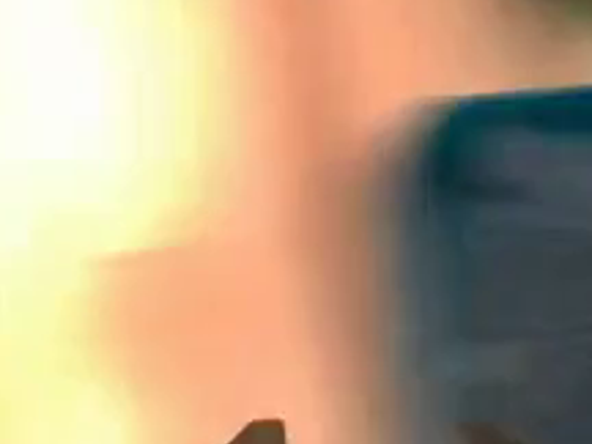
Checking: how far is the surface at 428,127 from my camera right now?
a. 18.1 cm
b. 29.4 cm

b

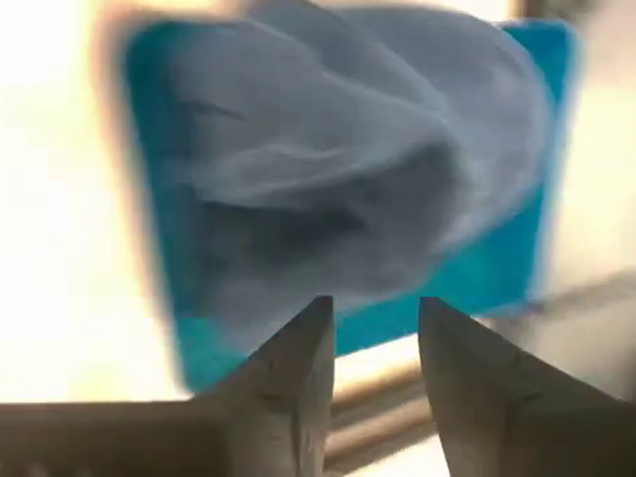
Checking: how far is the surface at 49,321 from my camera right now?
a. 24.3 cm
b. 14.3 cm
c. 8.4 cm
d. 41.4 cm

a

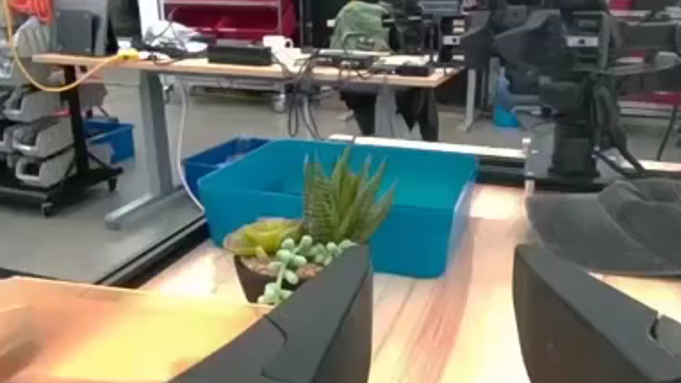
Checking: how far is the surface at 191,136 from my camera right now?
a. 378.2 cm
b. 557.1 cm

a

